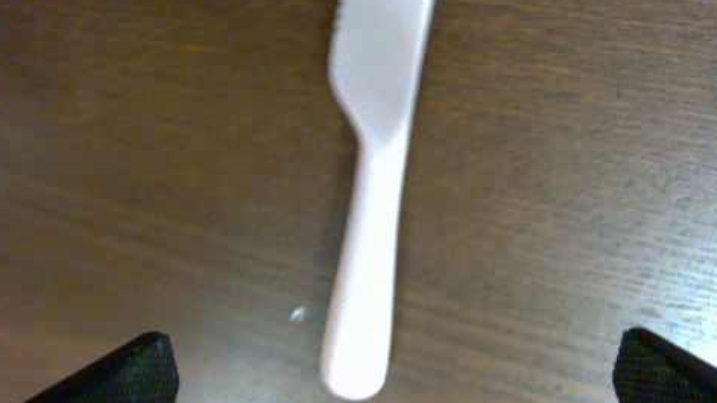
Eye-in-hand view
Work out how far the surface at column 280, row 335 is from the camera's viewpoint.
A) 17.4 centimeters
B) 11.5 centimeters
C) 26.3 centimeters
A
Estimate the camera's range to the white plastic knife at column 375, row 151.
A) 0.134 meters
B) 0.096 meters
A
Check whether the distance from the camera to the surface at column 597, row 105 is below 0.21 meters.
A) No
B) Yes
B
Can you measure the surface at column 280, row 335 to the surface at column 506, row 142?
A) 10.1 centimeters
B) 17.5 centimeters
A
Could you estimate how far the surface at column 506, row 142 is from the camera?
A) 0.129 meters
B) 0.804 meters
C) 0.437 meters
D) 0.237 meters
A
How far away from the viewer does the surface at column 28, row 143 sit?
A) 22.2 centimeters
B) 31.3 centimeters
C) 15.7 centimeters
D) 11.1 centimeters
C
